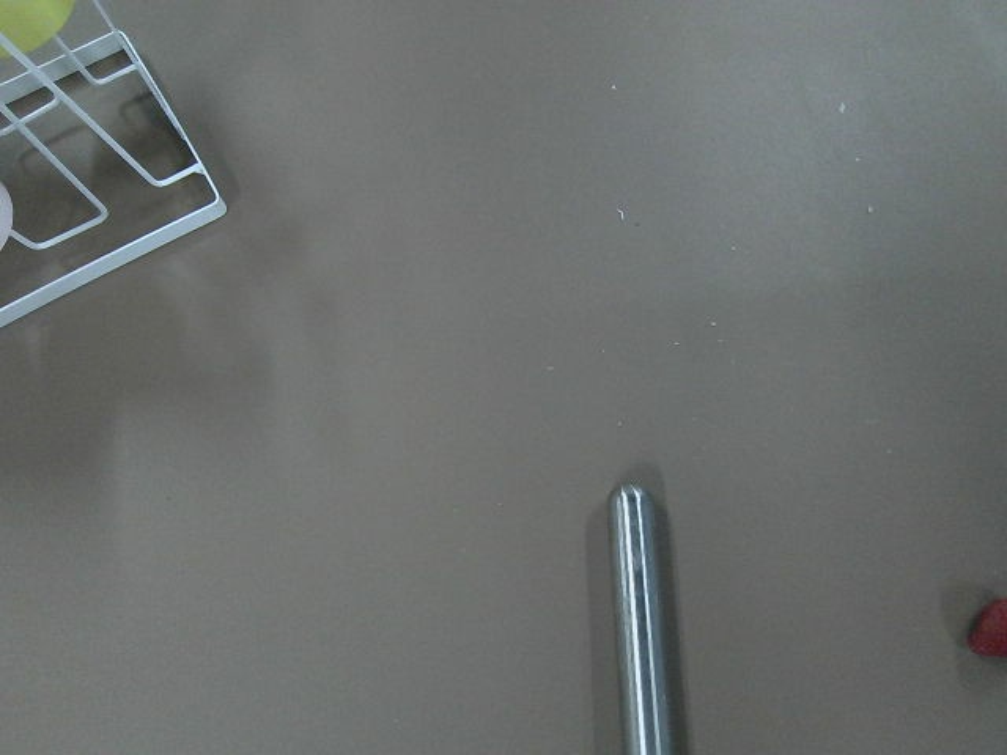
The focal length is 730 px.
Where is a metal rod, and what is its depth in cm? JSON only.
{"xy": [634, 549], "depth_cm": 37.2}
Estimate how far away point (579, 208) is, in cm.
43.0
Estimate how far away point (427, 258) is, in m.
0.416
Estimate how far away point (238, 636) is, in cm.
36.2
